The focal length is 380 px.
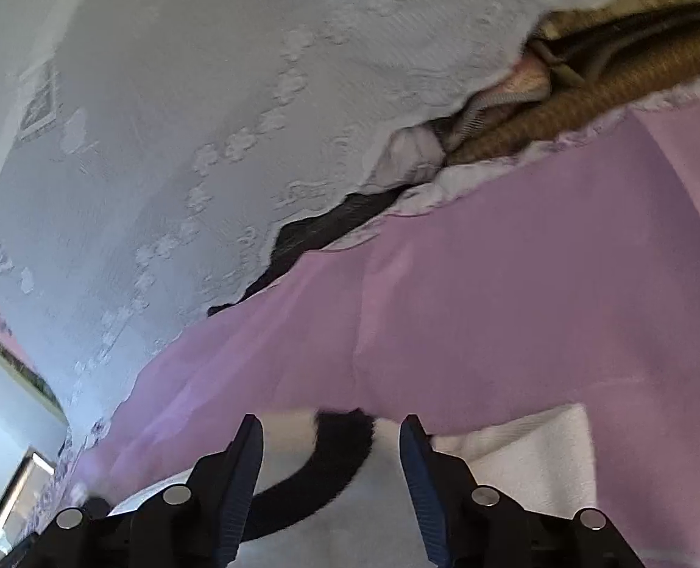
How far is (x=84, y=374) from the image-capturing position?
0.75m

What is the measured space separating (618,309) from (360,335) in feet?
0.58

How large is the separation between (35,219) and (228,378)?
60.7 cm

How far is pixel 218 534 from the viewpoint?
6.4 cm

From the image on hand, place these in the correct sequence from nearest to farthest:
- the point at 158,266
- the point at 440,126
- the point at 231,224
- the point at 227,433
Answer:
the point at 227,433 → the point at 440,126 → the point at 231,224 → the point at 158,266

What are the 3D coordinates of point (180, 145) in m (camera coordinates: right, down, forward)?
(-0.241, -0.209, 0.482)

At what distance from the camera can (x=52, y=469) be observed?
3.529ft

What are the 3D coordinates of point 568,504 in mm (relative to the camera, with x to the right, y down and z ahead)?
(80, 75, 101)

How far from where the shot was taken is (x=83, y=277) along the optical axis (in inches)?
25.15

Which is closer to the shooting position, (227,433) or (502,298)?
(502,298)

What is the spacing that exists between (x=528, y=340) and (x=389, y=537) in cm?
11.5

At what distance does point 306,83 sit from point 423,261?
0.910 ft

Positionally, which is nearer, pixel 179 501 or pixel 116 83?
pixel 179 501

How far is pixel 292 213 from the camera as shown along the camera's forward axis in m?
0.52

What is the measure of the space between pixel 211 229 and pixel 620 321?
0.54 m

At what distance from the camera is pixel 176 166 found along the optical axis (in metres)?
0.50

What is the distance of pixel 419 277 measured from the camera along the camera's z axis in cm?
26.5

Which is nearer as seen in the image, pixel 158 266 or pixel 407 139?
pixel 407 139

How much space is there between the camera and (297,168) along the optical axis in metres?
0.48

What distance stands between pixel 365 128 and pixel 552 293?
0.32 metres

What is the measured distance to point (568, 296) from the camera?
0.557 ft

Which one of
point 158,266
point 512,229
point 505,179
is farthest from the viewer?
point 158,266

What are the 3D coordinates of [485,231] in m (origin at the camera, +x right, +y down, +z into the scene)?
(0.092, -0.037, 0.244)
